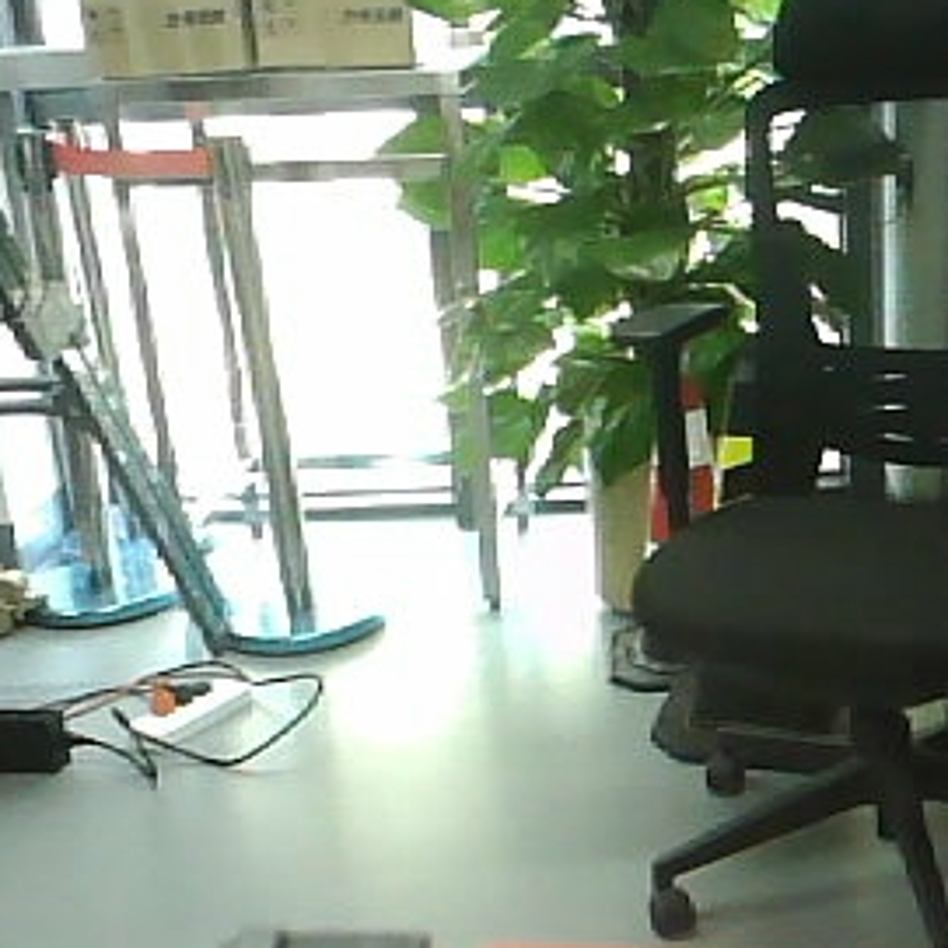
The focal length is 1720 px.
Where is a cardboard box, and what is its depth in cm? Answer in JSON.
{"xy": [155, 19], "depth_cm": 265.2}
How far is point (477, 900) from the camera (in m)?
2.100
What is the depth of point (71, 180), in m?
2.959
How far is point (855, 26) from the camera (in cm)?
203.0
